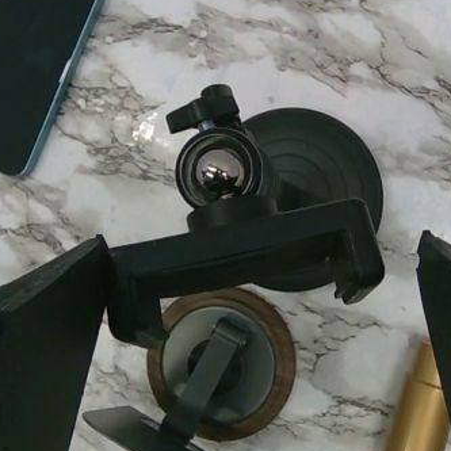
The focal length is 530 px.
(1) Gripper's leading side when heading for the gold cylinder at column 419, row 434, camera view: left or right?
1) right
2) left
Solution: 1) right
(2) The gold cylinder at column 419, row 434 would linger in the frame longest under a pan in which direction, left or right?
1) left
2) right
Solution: 2) right
